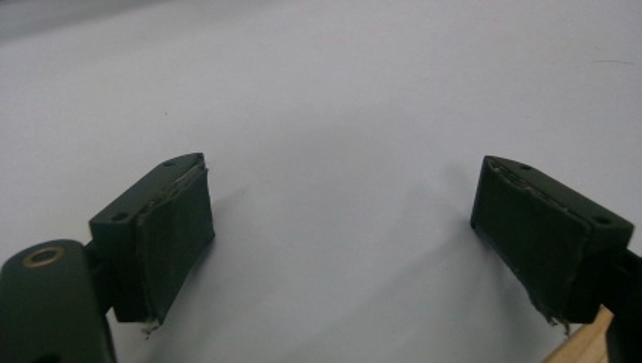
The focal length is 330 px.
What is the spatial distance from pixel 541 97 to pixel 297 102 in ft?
0.338

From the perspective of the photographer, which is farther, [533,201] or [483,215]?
[483,215]

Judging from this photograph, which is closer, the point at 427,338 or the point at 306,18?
the point at 427,338

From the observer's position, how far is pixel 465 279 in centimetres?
9.5

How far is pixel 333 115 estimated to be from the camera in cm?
13.0

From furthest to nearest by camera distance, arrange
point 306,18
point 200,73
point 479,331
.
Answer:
point 306,18
point 200,73
point 479,331

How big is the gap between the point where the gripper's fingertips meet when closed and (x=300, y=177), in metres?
0.013

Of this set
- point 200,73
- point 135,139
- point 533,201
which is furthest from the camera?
point 200,73

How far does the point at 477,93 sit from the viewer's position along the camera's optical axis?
5.46 inches

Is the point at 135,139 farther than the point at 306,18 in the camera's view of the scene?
No

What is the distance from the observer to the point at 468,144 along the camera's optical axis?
0.404 ft

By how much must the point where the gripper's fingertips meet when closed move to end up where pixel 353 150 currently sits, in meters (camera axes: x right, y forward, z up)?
(0.007, 0.013, 0.007)

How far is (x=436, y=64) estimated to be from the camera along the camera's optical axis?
0.149m

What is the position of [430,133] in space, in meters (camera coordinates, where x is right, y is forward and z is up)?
(0.042, 0.125, 0.018)

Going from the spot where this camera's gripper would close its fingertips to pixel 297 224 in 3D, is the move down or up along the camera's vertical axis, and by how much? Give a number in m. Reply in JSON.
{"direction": "down", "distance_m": 0.018}

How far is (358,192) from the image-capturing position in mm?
110

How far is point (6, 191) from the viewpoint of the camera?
0.108 m

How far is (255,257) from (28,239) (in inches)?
2.75

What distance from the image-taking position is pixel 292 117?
0.423 ft

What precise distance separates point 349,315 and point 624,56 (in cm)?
17.9

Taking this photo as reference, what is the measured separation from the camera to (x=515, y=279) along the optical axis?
96mm

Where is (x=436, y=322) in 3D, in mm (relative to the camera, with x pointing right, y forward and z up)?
(31, 89, -38)

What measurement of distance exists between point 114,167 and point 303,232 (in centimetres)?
7.1

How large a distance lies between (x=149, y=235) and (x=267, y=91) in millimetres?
89

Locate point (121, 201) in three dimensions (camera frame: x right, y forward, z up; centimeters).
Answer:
(-4.0, 6.6, -0.4)

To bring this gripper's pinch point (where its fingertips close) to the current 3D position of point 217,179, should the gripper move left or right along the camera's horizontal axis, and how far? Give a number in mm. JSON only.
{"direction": "left", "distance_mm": 40}

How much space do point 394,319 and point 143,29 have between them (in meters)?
0.170
